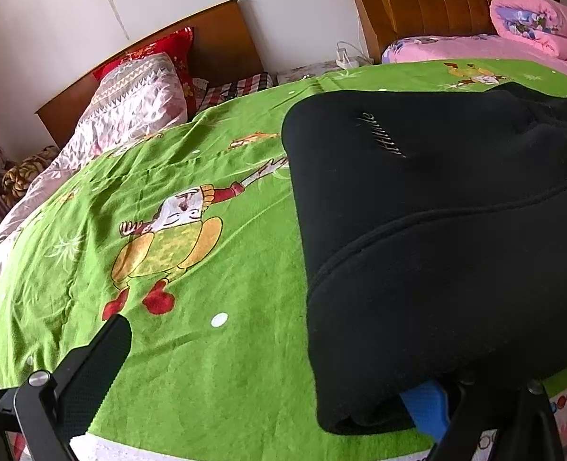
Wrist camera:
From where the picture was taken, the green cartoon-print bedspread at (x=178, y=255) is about 21.1 centimeters away.
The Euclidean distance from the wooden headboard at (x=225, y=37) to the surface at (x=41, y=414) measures 166.8 centimeters.
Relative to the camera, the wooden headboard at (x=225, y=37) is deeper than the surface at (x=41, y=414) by 125.3 centimeters.
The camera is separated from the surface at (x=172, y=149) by 37.4 centimeters.
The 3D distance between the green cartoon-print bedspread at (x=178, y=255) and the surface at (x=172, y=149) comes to 22.1 centimeters.
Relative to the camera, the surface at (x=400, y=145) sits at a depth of 14.6 centimeters.
